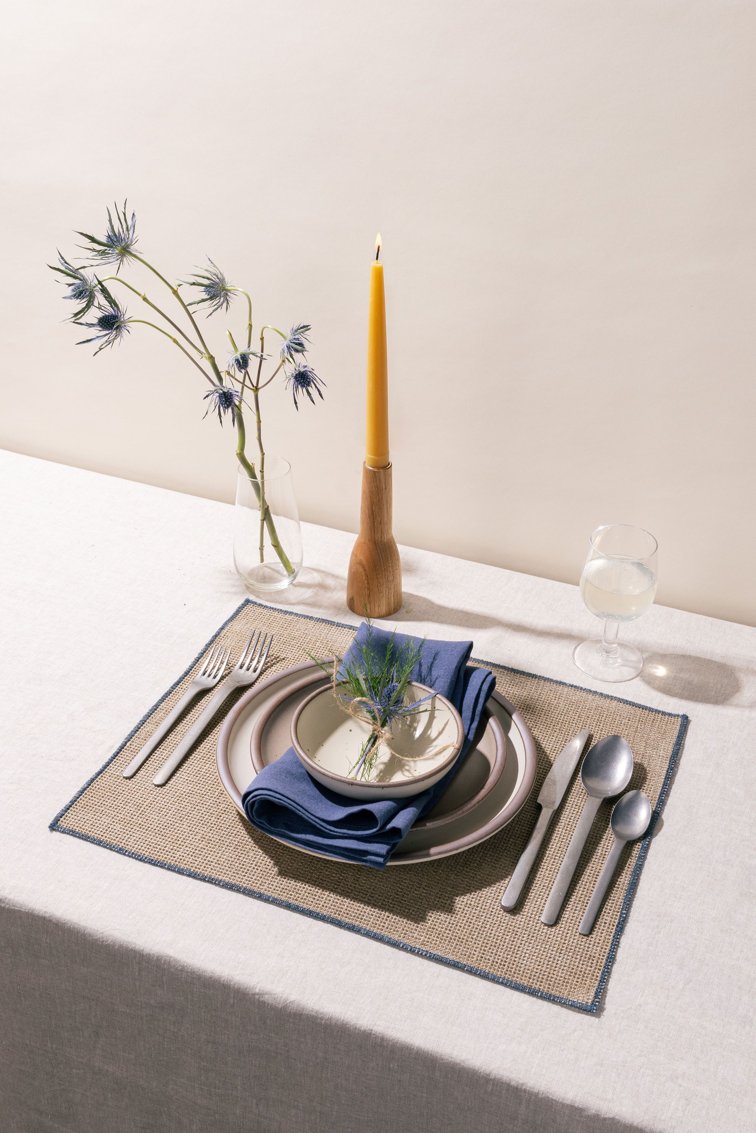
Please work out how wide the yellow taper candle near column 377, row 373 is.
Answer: roughly 1.9 centimetres
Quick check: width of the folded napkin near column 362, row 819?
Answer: roughly 11.4 centimetres
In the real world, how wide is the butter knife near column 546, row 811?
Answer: roughly 1.9 centimetres
